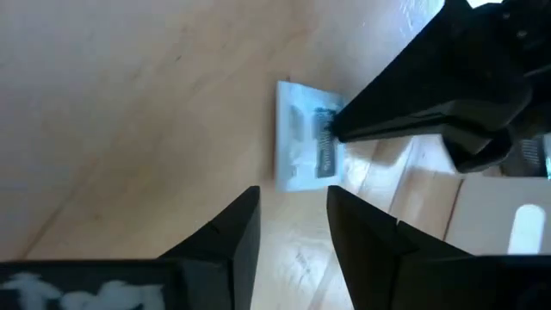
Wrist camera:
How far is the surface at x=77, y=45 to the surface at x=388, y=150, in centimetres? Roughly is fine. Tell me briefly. I get 18 centimetres.
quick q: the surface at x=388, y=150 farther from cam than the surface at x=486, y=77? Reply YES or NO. YES
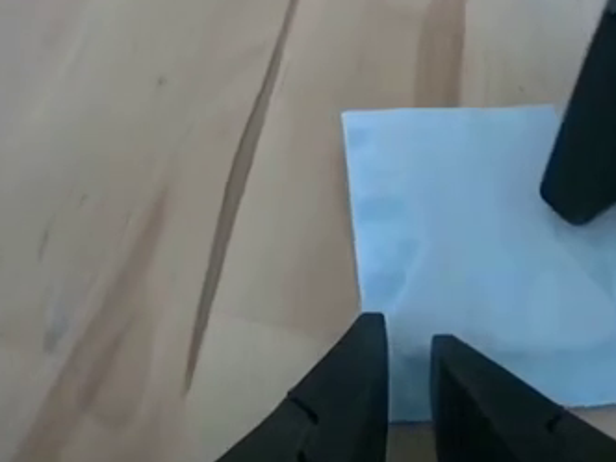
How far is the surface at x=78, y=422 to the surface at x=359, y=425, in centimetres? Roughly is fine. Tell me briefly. I get 4 centimetres.
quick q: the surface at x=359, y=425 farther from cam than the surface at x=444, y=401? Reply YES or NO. NO
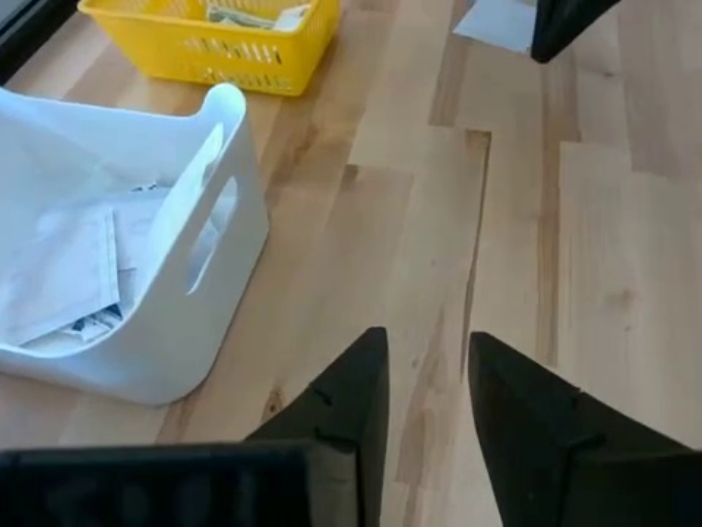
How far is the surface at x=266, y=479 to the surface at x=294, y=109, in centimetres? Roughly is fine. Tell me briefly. I get 32 centimetres.
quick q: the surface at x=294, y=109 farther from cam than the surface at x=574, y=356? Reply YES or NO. YES
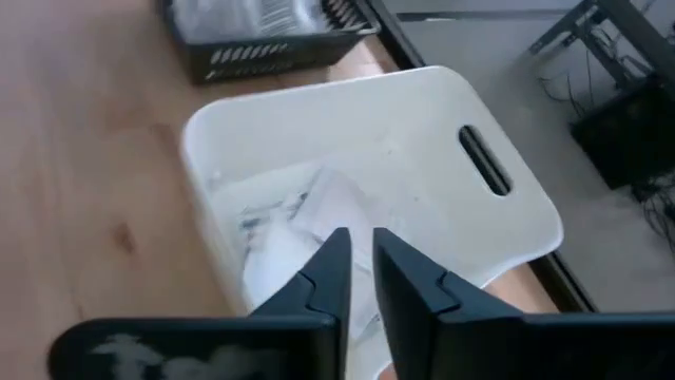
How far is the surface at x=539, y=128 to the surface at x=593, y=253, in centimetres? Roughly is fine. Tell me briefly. I get 80 centimetres.
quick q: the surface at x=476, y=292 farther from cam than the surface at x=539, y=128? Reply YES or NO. NO
